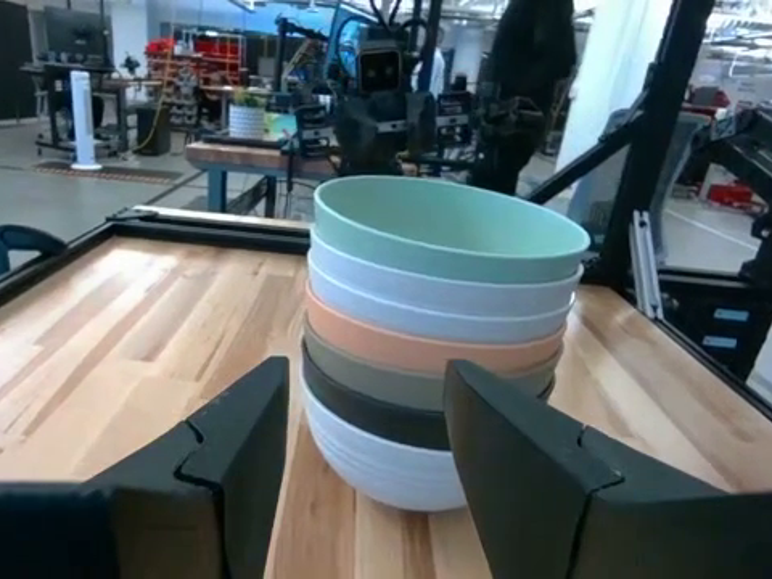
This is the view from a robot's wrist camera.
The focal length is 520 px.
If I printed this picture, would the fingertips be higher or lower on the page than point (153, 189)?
The fingertips are lower in the picture.
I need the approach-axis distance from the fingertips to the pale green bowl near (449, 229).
Around 25 cm to go.
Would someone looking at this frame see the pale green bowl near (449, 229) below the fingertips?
No.
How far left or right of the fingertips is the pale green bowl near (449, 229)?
Estimate: 7 cm right.
